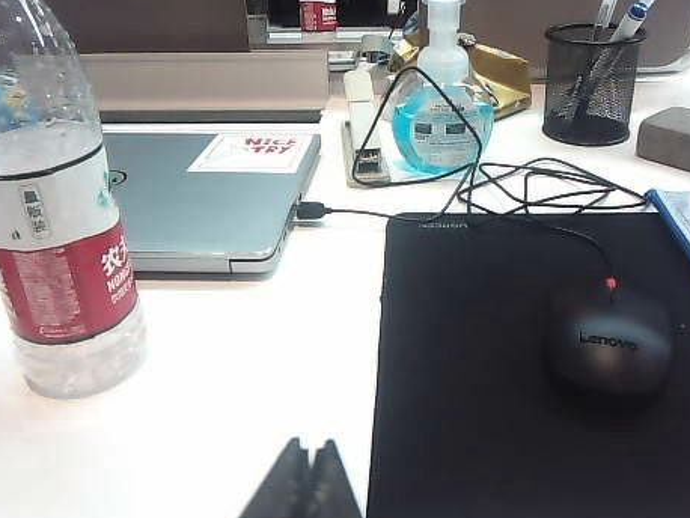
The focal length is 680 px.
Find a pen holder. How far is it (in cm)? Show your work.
Position in the image: (591, 74)
Edges: (583, 145), (594, 42)
Size in the image = √((594 − 583)² + (145 − 42)²) = 104 px
Actual size ≈ 9.7 cm
Distance from the camera = focal length × actual size / size in the image = 680 × 9.7 / 104 = 63.4 cm
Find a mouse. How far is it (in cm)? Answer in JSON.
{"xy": [607, 347], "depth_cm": 33.3}
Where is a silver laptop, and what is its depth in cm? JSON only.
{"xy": [207, 199], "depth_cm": 51.4}
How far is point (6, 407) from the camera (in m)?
0.35
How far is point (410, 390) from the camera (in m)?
0.35
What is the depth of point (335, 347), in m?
0.39
